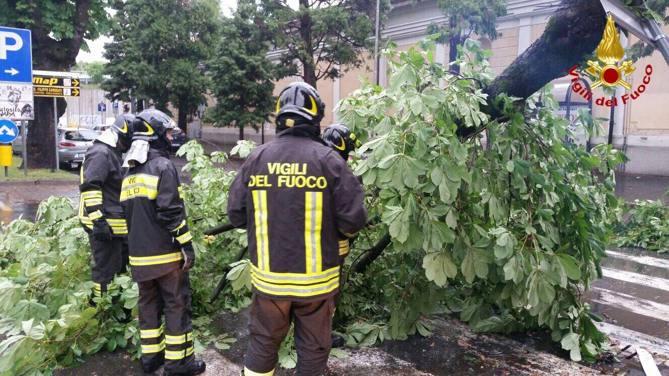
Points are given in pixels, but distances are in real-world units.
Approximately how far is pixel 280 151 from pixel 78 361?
2.51 metres

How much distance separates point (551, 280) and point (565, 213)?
2.35 feet

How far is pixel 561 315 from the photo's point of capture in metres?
4.34

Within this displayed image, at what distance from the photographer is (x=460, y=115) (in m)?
4.03

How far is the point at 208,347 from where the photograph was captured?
4461 millimetres

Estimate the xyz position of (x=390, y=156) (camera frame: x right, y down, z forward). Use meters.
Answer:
(0.37, -0.21, 3.62)

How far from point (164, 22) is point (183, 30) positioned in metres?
1.08

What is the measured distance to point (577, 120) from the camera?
15.7 ft

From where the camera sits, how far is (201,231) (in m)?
5.17

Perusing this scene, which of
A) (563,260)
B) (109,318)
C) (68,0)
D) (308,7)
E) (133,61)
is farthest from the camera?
(133,61)

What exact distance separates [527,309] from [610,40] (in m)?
2.39

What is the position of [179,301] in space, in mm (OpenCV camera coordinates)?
(-1123, 819, 3938)

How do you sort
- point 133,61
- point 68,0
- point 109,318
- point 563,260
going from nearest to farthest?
point 563,260 → point 109,318 → point 68,0 → point 133,61

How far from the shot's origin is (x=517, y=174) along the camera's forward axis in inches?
162

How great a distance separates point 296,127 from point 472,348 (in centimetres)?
256

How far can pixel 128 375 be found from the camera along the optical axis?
13.1 ft

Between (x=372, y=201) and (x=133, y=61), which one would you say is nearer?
(x=372, y=201)

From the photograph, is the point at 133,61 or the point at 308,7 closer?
the point at 308,7

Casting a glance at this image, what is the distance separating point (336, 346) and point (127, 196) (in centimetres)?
203

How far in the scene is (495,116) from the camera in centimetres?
455

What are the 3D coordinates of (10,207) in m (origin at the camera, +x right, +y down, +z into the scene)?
(-7.01, 0.42, 11.79)

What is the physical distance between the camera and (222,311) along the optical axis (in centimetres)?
523
